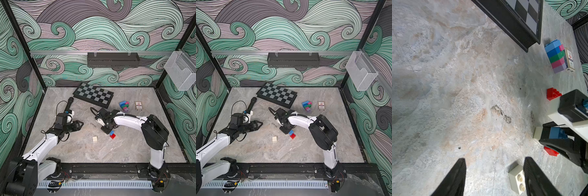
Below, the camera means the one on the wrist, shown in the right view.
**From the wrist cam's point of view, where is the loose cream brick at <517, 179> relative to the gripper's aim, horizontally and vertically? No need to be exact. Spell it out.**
four centimetres right, twelve centimetres down

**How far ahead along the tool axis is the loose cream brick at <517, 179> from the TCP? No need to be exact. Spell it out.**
five centimetres

